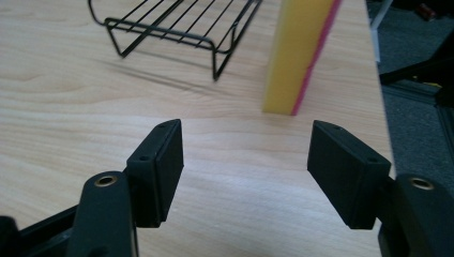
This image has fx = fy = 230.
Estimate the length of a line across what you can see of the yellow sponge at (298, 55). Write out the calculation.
Physical size ≈ 2.9 cm
Endpoints: (272, 49), (316, 59)
Apparent size = √((316 - 272)² + (59 - 49)²) = 45 px
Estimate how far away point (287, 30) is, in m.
0.139
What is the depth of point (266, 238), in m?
0.145
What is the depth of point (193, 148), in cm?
18.2
